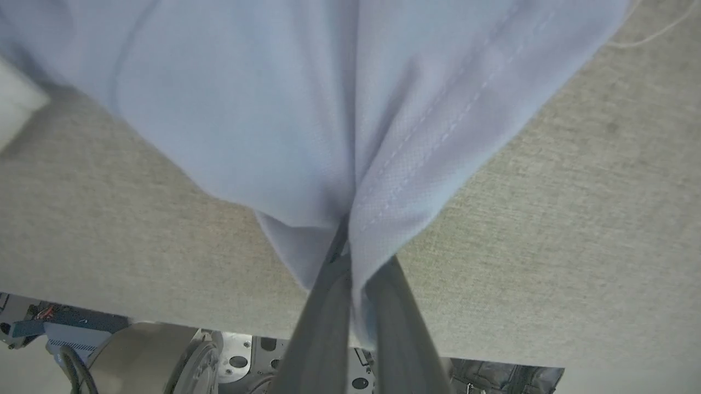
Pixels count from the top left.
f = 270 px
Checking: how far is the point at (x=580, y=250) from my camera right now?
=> 0.15 m
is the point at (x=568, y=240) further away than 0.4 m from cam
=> no
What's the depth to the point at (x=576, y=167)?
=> 0.13 m
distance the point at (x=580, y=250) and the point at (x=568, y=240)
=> 0.01 m
